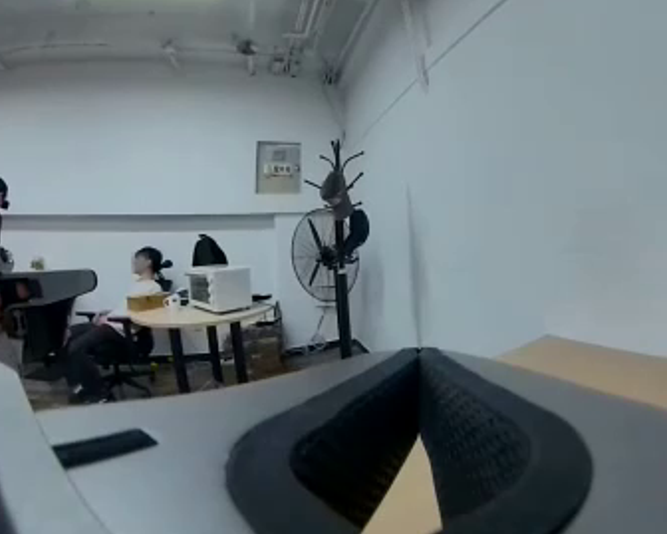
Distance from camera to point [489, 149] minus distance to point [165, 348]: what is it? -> around -7.1 feet
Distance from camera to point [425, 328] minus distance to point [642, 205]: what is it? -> around 4.3 feet
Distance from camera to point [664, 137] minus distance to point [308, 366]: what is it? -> around -8.5 feet
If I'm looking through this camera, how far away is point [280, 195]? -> around 10.6 feet
